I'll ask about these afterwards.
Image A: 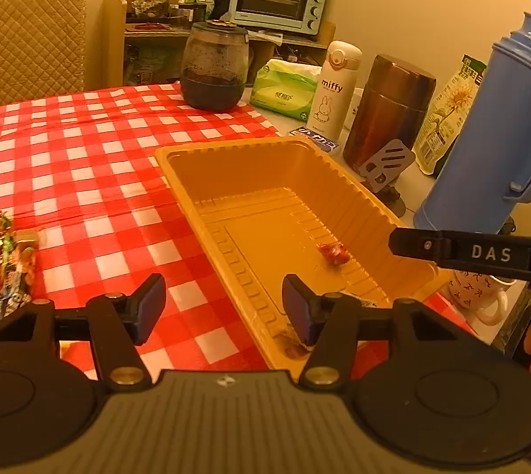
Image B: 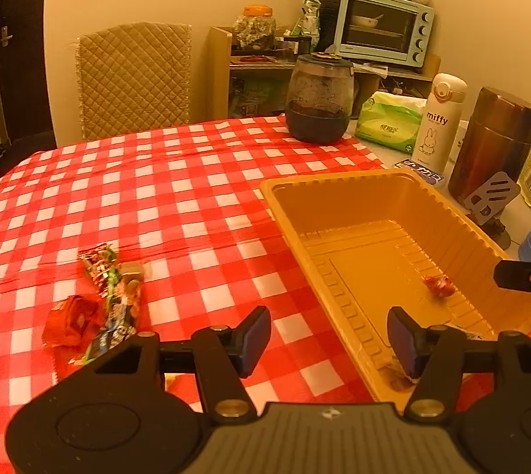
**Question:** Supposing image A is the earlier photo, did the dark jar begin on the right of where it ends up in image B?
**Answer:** No.

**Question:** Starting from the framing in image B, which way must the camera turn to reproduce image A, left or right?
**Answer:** Right.

